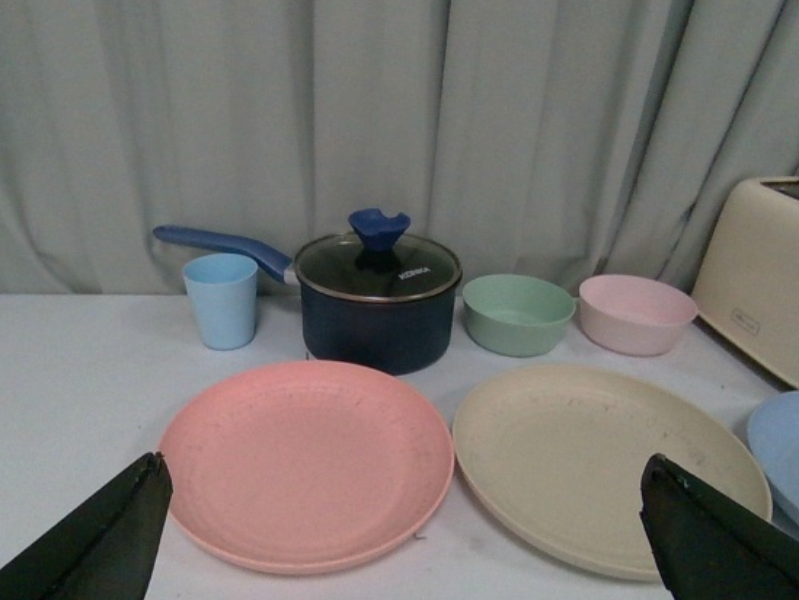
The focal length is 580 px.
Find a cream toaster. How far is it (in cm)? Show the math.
Position in the image: (750, 291)
Opposite edges: (749, 179), (749, 356)
Span in the image = 356 - 179 = 177 px
Actual span ≈ 18.5 cm
Depth = focal length * actual span / span in the image = 580 * 18.5 / 177 = 60.6 cm
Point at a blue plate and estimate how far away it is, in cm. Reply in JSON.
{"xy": [779, 421], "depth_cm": 50.1}
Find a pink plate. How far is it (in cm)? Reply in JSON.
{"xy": [309, 466], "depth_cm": 47.1}
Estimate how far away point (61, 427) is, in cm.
51.5
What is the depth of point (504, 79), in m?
0.554
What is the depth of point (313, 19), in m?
0.531
